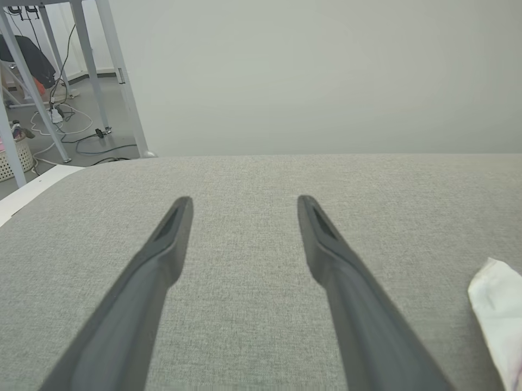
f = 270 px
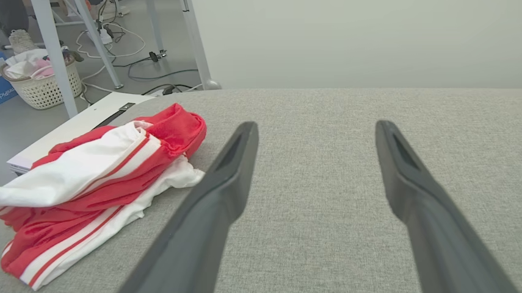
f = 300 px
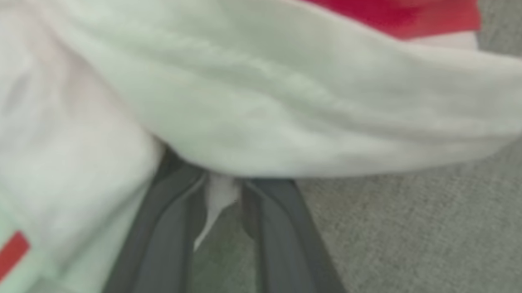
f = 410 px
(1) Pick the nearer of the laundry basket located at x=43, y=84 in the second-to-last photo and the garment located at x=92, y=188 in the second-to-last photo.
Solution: garment
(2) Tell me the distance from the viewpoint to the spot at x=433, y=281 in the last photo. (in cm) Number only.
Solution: 13.3
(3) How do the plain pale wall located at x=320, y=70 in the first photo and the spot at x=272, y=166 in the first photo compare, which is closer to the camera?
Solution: spot at x=272, y=166 in the first photo
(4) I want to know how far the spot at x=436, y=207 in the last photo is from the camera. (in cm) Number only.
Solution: 13.2
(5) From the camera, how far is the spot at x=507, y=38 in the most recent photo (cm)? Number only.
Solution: 14.0
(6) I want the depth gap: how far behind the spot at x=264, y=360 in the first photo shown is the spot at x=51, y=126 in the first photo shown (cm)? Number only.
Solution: 89.6
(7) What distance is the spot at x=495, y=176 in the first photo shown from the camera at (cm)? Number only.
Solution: 34.3
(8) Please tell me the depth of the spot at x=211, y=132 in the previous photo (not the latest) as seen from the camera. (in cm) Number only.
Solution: 39.2
